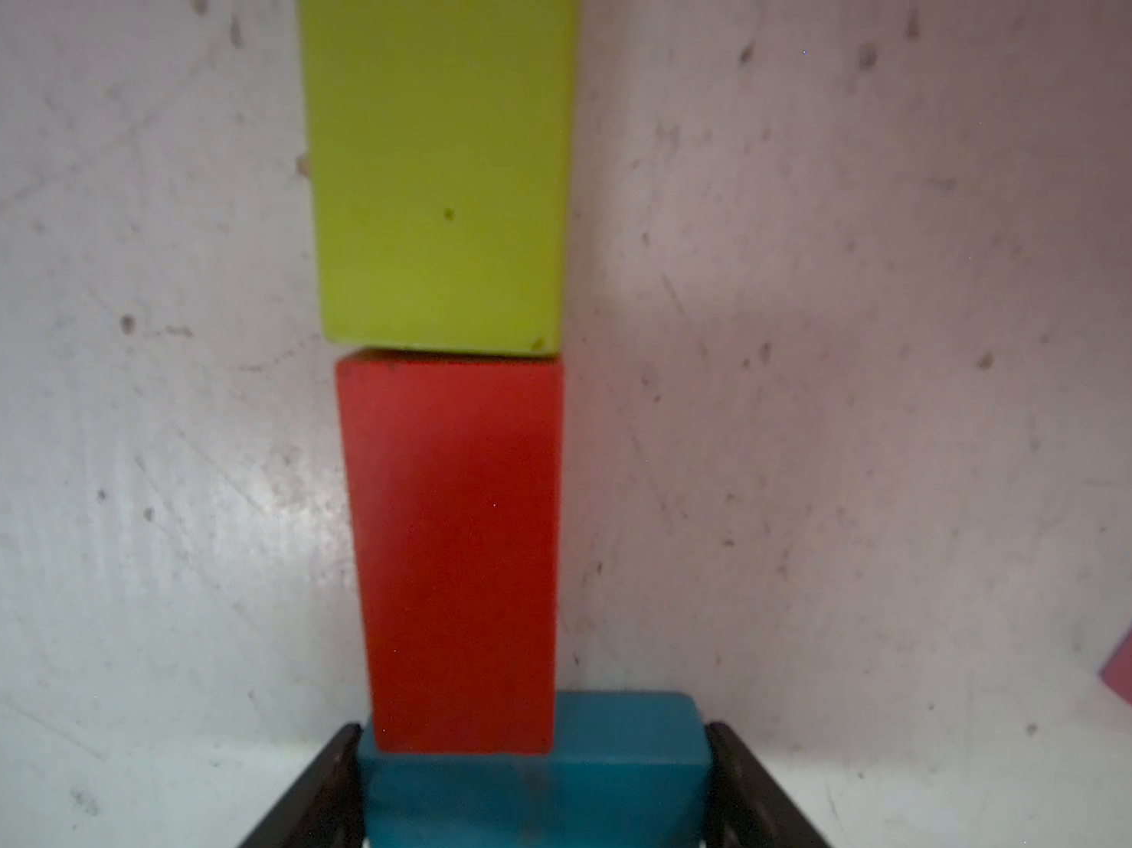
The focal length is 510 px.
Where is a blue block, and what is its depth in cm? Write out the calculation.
Position in the image: (530, 827)
Opposite edges: (362, 785), (708, 791)
Apparent span = sqrt((708 - 362)^2 + (791 - 785)^2) = 346 px
True span ≈ 5.8 cm
Distance = focal length * true span / apparent span = 510 * 5.8 / 346 = 8.5 cm
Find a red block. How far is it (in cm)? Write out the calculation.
Position in the image: (459, 548)
Opposite edges: (444, 754), (450, 357)
Apparent span = sqrt((450 - 444)^2 + (754 - 357)^2) = 397 px
True span ≈ 6.1 cm
Distance = focal length * true span / apparent span = 510 * 6.1 / 397 = 7.8 cm
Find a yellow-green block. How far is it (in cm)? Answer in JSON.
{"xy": [440, 174], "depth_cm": 6.1}
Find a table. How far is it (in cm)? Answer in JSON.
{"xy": [69, 557], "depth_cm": 9.0}
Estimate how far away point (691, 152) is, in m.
0.070
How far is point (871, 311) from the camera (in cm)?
7.7
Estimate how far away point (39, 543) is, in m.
0.089
